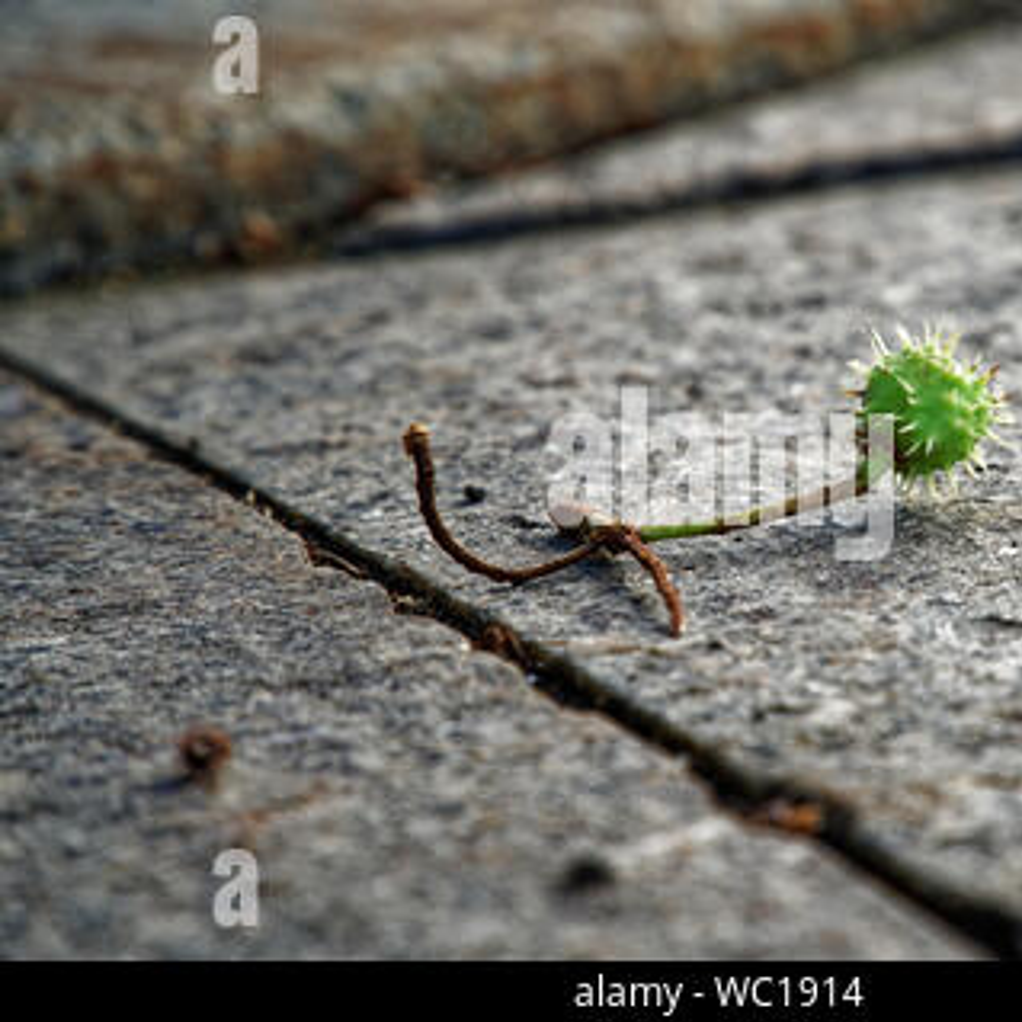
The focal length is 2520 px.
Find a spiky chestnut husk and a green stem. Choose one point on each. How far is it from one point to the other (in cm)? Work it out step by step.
Spiky chestnut husk: pixel (930, 405), depth ≈ 41.4 cm
Green stem: pixel (757, 514), depth ≈ 41.7 cm
Difference in the image plane ≈ 3.4 cm
Depth difference = 41.7 - 41.4 = 0.3 cm
Straight-line distance = √(difference in the image plane² + depth difference²) = √(3.4² + 0.3²) = 3.4 cm
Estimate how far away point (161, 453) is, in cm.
48.1
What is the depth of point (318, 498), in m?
0.45
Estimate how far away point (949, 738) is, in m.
0.36
